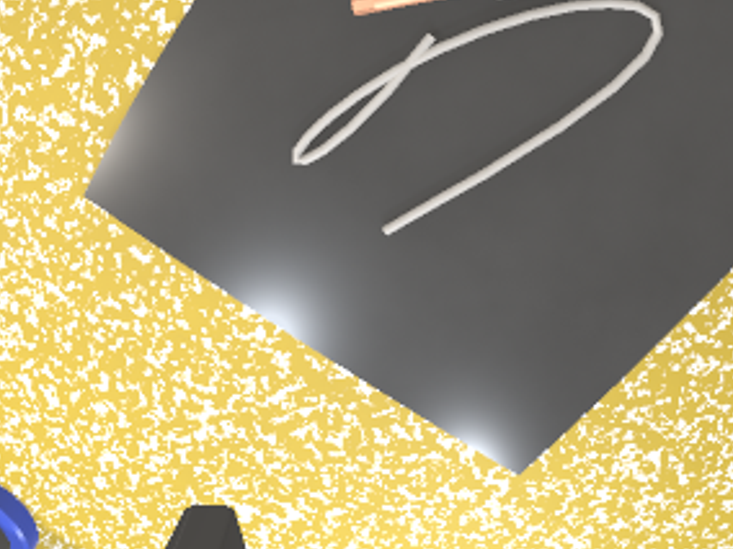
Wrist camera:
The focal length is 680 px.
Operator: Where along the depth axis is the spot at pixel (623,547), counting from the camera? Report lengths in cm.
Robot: Around 44.0 cm
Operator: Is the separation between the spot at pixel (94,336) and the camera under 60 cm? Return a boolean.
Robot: True
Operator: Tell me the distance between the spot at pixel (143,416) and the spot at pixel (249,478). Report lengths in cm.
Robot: Around 8.0 cm
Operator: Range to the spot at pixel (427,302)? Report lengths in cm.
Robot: Around 36.8 cm
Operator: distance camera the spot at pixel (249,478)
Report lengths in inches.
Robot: Around 17.1 in
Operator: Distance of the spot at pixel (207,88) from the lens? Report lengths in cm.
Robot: Around 32.8 cm
